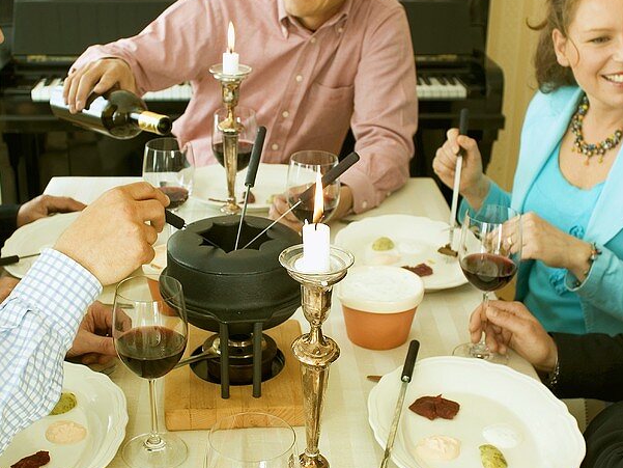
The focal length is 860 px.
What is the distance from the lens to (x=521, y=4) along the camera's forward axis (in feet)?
13.1

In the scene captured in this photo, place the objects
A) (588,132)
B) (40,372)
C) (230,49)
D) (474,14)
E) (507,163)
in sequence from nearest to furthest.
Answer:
(40,372) < (230,49) < (588,132) < (474,14) < (507,163)

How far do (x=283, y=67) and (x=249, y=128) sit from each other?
0.89 m

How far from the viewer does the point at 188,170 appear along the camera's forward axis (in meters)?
1.84

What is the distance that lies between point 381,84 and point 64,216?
105cm

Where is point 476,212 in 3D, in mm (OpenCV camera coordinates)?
(286, -38, 1496)

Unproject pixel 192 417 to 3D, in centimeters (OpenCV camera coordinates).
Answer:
(-17, 27, 126)

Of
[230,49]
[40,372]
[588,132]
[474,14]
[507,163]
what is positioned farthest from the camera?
[507,163]

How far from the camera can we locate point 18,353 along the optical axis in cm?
106

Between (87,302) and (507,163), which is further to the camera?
(507,163)

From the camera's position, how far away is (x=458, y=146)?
1921mm

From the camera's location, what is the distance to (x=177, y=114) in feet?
10.5

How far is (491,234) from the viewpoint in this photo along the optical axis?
1.45 metres

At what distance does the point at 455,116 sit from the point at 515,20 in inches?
38.7

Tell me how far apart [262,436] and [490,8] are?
3421mm

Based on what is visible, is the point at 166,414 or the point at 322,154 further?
the point at 322,154

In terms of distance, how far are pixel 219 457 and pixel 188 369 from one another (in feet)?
1.63

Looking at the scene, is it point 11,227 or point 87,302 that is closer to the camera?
point 87,302

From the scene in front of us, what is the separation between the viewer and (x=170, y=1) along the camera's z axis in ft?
10.8

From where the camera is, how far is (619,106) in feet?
6.50

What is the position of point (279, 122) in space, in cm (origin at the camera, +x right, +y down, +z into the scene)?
(-10, -35, 270)

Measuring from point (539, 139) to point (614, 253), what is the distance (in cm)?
42

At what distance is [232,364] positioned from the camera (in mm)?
1319
